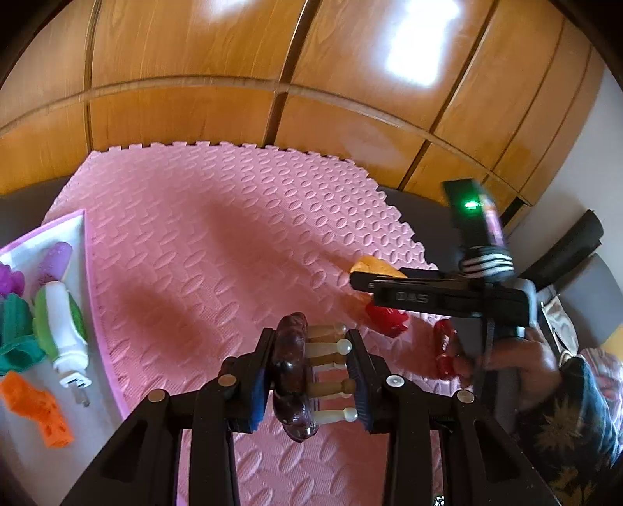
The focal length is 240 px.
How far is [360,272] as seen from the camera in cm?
23.3

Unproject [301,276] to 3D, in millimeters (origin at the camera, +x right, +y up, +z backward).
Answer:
(-9, -5, -253)

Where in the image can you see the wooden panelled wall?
(234, 51)

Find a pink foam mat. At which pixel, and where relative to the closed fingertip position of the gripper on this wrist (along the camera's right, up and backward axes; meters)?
(218, 241), offset (-0.098, 0.067, -0.114)

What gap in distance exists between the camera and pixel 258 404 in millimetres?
68

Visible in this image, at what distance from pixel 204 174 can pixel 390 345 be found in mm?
338

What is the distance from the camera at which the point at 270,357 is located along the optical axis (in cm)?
9.1

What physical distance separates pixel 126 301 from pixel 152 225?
0.101 meters

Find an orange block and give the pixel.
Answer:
(39, 409)

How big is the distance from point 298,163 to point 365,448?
44.4 cm

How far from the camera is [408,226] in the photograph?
401 mm

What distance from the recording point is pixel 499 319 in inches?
4.72

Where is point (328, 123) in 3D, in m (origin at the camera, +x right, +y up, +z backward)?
(0.038, 0.304, -0.425)

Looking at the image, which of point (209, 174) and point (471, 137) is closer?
point (209, 174)

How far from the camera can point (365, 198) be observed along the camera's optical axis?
0.409m

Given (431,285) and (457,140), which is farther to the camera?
(457,140)

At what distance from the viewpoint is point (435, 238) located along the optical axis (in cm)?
44.8

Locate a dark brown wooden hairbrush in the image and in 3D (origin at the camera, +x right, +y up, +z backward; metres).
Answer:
[294,374], at (-0.006, -0.038, -0.083)

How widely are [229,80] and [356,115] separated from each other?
267 mm

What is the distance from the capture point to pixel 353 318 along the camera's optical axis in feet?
0.783

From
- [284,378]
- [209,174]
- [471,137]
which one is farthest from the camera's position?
[471,137]
